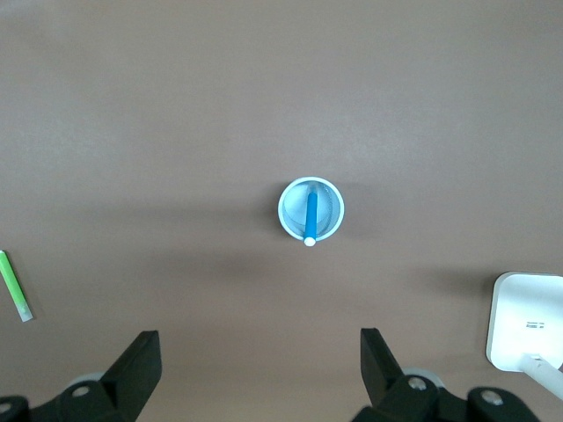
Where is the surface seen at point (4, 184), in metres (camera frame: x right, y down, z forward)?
(-0.475, -0.048, 0.575)

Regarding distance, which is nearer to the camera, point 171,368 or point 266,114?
point 266,114

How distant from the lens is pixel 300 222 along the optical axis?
0.56 metres

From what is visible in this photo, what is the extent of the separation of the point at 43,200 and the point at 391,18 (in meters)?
0.64

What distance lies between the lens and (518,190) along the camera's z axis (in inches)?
21.43

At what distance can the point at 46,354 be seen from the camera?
612 millimetres

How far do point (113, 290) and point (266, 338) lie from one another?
28.0 cm

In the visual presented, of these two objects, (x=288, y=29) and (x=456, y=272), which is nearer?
(x=288, y=29)

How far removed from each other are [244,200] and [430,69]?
1.181ft

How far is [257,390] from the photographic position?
1.985ft

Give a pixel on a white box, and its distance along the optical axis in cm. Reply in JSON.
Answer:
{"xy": [526, 321], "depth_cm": 55.0}

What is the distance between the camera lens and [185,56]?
53.9 centimetres

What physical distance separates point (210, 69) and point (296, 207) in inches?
10.23

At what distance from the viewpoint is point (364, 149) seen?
1.793 feet

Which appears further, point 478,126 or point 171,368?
point 171,368

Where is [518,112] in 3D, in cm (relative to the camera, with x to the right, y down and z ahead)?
(36.9, -15.6, 53.0)

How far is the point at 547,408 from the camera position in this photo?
1.921ft

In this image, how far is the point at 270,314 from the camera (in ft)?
1.92
